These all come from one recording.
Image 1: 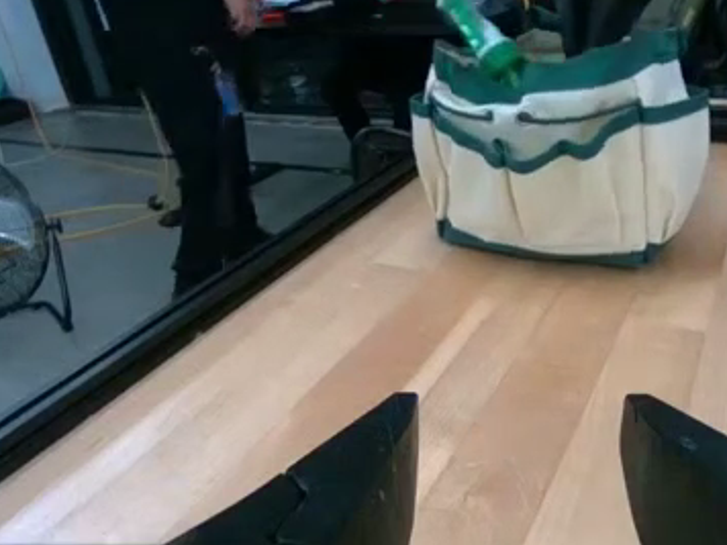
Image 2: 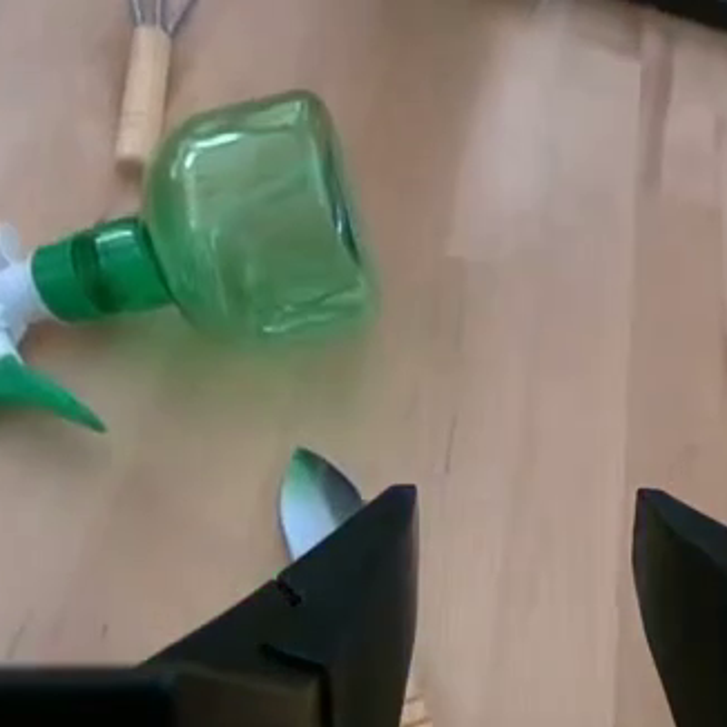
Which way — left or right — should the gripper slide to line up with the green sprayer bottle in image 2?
left
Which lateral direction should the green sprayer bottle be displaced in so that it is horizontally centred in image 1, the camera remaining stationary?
left
